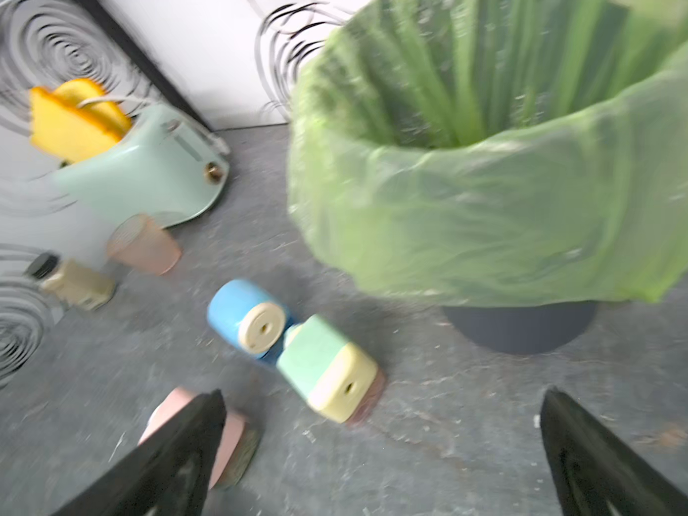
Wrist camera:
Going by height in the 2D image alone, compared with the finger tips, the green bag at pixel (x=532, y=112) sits higher.
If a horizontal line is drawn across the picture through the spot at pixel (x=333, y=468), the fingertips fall above it.
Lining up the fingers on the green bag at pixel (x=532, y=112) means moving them 5 inches right and 2 inches up.
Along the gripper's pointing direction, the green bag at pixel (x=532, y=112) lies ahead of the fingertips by 9 inches.
